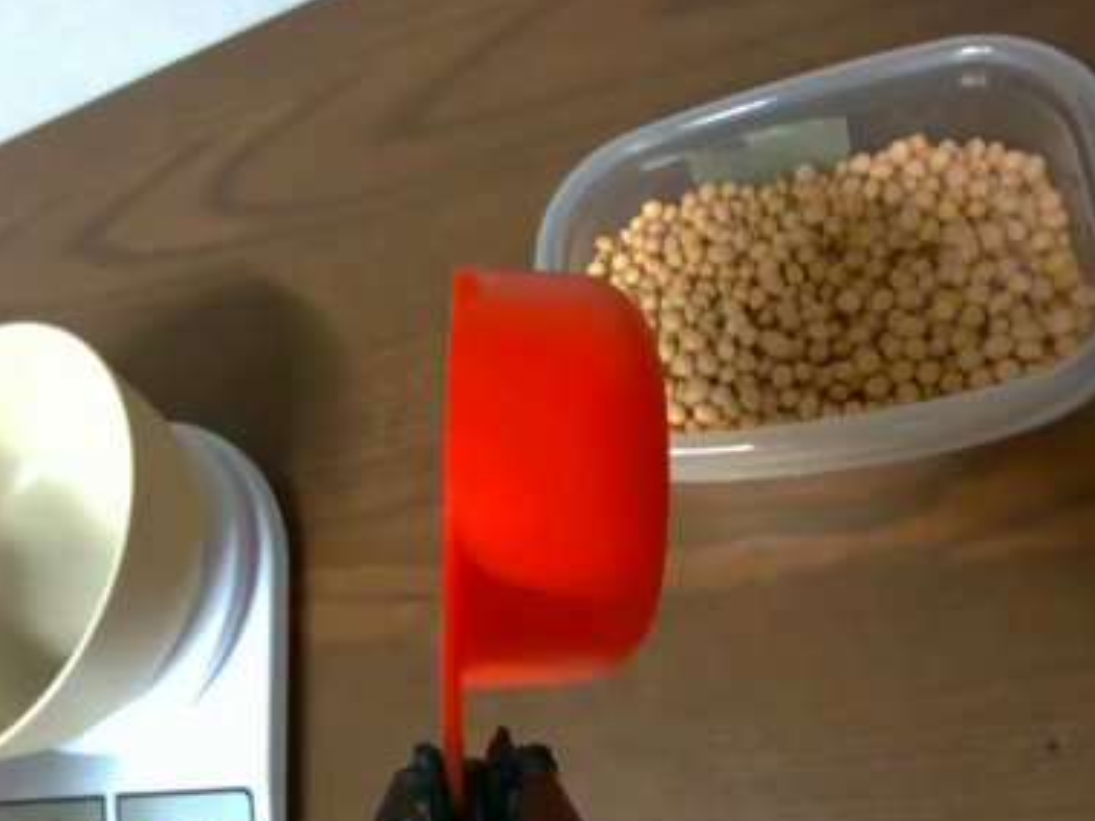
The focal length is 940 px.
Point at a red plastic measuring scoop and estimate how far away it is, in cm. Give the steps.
Position in the image: (559, 481)
Opposite edges: (447, 533), (664, 536)
Apparent size = sqrt((664 - 447)**2 + (536 - 533)**2) = 217 px
Physical size ~ 2.3 cm
Distance from the camera = focal length * physical size / apparent size = 940 * 2.3 / 217 = 10.0 cm
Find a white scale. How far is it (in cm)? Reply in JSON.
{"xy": [128, 819], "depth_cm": 37.1}
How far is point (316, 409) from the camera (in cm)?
41.8
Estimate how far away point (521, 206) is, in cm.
40.1
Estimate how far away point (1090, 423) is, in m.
0.284
